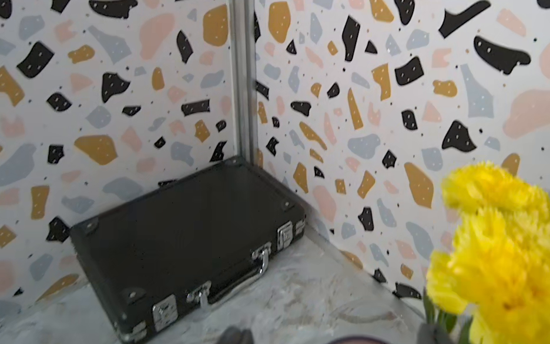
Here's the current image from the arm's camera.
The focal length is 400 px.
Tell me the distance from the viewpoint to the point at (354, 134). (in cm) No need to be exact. Somewhere near 58 cm.
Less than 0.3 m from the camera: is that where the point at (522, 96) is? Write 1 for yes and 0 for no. 0
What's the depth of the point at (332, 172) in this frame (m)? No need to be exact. Looks like 0.65 m.
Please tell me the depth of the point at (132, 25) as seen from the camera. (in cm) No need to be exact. Estimated at 59 cm.
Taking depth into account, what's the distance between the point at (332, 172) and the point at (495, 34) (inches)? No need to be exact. Approximately 13 in.
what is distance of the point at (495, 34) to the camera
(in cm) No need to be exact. Maybe 37 cm.
